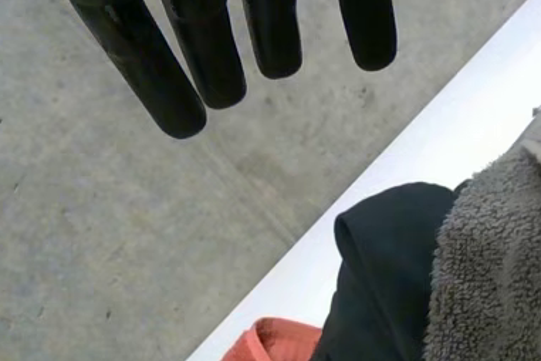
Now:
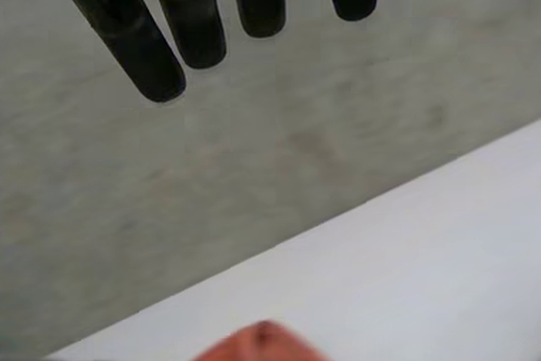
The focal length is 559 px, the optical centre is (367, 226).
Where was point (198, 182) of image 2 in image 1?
[163, 243]
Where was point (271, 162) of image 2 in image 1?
[227, 198]
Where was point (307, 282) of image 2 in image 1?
[302, 292]
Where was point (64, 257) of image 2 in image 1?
out of view
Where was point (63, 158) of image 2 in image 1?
[22, 268]
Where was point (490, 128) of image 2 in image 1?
[422, 90]
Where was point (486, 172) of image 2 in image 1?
[434, 128]
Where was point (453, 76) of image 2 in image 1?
hidden
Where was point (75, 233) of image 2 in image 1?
[62, 337]
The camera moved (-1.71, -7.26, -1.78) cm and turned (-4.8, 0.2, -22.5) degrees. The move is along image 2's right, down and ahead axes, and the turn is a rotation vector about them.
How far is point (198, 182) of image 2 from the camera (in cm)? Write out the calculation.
Match in image 1: (163, 243)
Lens distortion: small
Without the rotation = (163, 243) rotated by (4.8, -0.2, 22.5) degrees = (178, 117)
Shift in y = 117 - 182 = -65 px
Pixels from centre = 117 - 226 = -109 px
Depth = (focal length * move down - pixels from centre * move ahead) / shift = (559 * (-7.26) - (-109) * (-1.78)) / (-65) = (-4058.34 - 194.02) / (-65) = -4252.36 / (-65) = 65.4 cm
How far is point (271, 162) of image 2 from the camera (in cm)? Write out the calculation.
Match in image 1: (227, 198)
Lens distortion: small
Without the rotation = (227, 198) rotated by (4.8, -0.2, 22.5) degrees = (254, 99)
Shift in y = 99 - 162 = -63 px
Pixels from centre = 99 - 226 = -127 px
Depth = (focal length * move down - pixels from centre * move ahead) / shift = (559 * (-7.26) - (-127) * (-1.78)) / (-63) = (-4058.34 - 226.06) / (-63) = -4284.4 / (-63) = 68.0 cm
